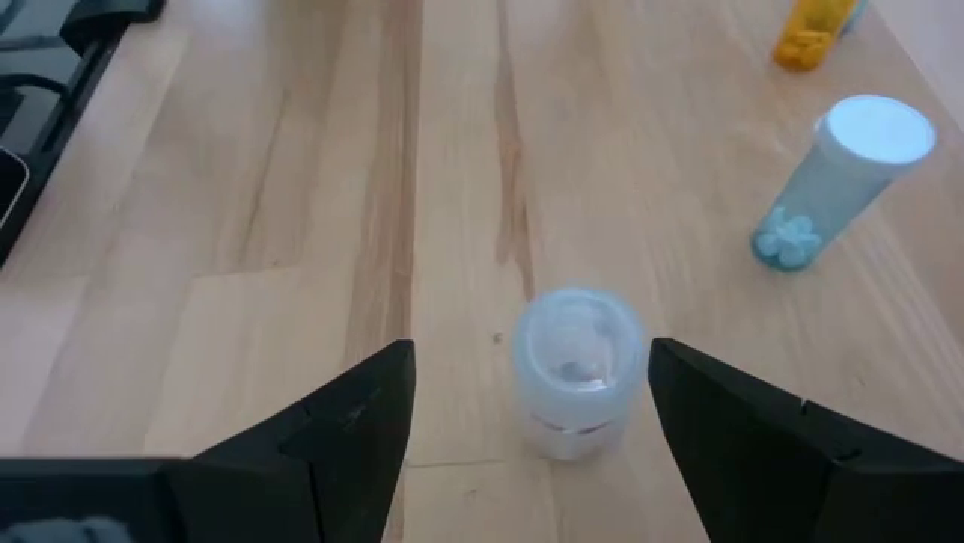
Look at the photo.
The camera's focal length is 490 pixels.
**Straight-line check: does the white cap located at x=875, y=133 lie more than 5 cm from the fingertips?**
yes

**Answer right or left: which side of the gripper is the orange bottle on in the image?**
right

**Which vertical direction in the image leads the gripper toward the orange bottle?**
up

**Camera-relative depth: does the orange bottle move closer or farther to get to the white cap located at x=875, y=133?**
closer

